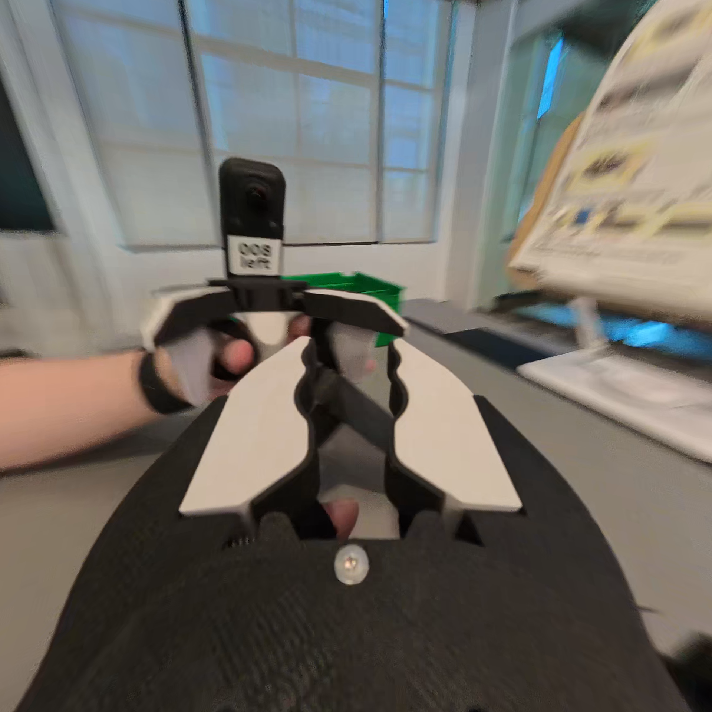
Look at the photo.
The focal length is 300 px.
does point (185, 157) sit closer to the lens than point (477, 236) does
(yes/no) yes
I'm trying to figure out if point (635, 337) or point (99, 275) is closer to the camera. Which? point (99, 275)
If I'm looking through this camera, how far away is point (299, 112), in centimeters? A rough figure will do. 250 cm
